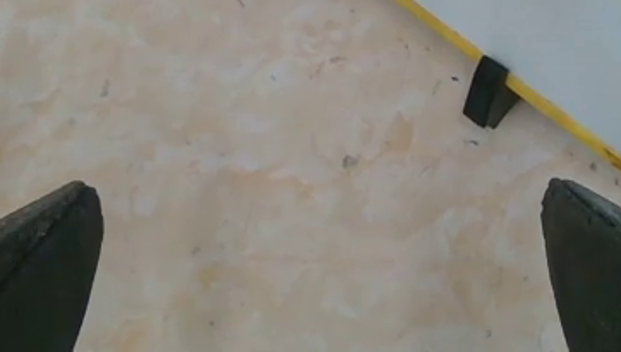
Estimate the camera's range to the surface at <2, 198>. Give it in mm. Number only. 417
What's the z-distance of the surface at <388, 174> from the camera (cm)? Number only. 34.6
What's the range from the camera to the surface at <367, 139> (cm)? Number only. 35.5
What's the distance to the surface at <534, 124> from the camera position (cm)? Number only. 33.0
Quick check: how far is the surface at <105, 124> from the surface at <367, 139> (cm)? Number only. 15.1
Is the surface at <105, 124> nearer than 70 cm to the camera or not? yep
